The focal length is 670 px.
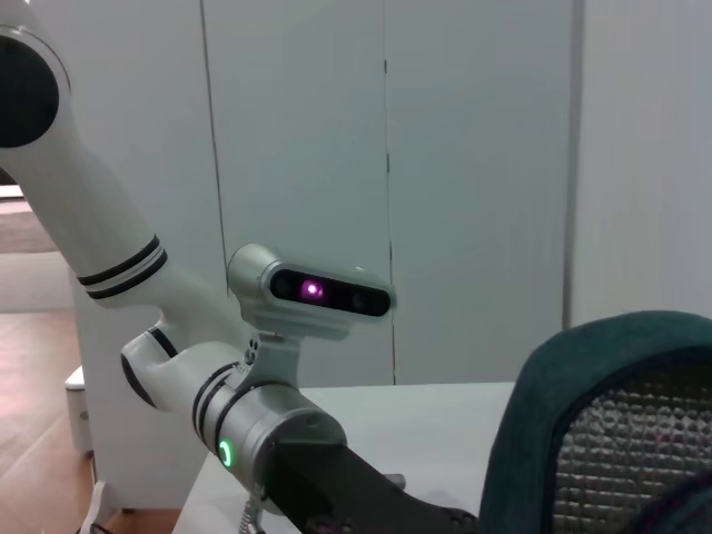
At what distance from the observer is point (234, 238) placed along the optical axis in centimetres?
145.9

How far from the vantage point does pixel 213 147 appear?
140.6 centimetres

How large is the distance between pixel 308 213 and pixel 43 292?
3173 millimetres

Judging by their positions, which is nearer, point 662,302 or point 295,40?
point 662,302

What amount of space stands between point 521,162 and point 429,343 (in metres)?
0.43

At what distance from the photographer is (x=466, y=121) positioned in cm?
134.9

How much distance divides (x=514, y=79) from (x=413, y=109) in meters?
0.20

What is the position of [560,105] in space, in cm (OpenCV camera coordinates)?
(38.4, -32.2, 132.5)

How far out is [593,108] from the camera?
123.8 centimetres

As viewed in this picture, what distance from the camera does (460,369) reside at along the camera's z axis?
1.50 m

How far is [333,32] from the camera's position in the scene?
1.32 metres

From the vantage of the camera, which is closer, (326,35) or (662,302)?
(662,302)

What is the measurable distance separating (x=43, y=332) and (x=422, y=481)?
3.32 meters

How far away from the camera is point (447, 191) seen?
1.39 metres

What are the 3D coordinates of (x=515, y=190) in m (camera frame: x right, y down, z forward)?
(0.311, -0.162, 1.378)

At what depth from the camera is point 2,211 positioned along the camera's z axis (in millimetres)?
4875

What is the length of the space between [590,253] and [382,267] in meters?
0.42

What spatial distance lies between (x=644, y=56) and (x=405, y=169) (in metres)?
0.51

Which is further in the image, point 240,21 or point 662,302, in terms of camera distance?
point 240,21

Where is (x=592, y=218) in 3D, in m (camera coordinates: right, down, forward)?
(0.428, -0.096, 1.266)

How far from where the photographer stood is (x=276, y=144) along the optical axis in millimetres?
1393
